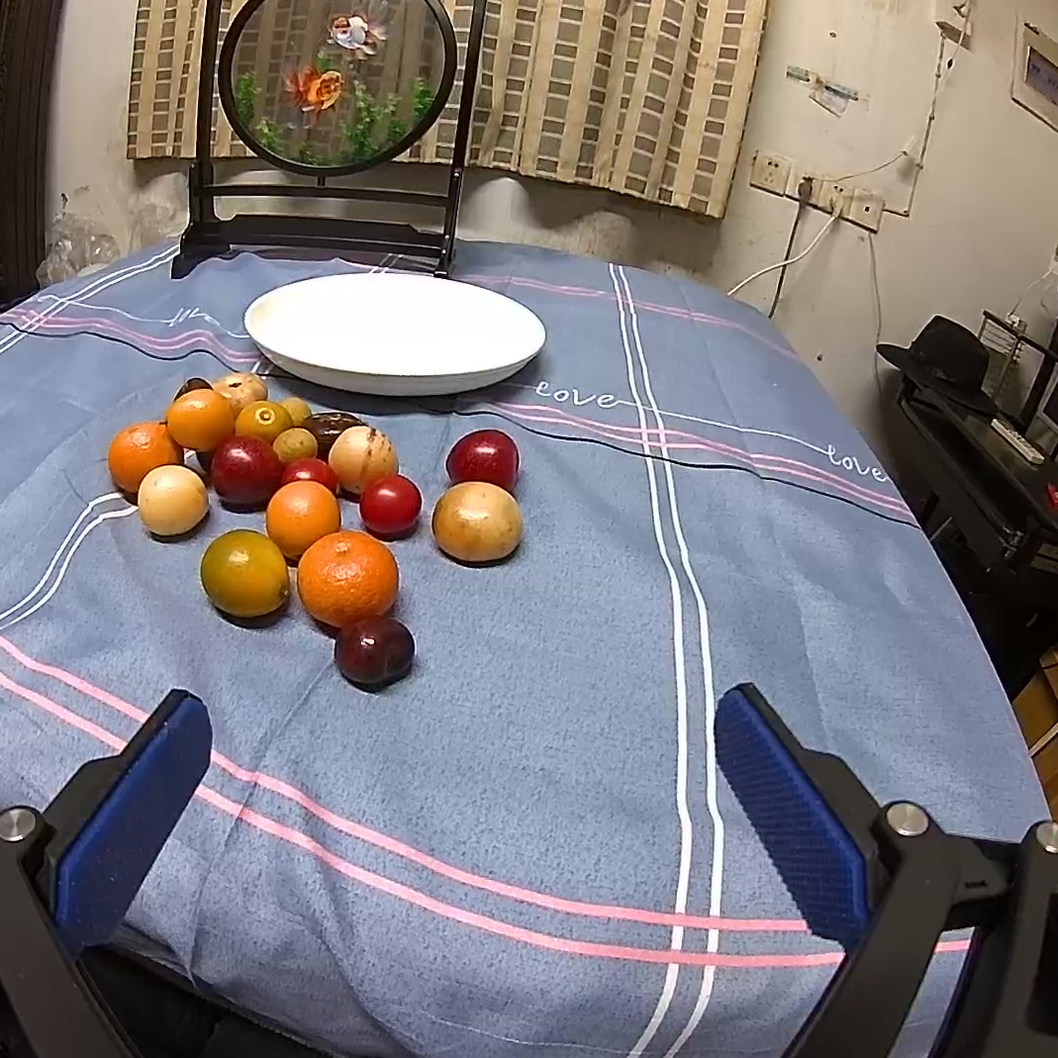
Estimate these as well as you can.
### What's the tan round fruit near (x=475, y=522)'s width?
0.045 m.

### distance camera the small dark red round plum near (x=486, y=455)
0.337 m.

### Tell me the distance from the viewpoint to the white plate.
0.528 m.

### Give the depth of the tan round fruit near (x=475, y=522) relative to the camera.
0.299 m.

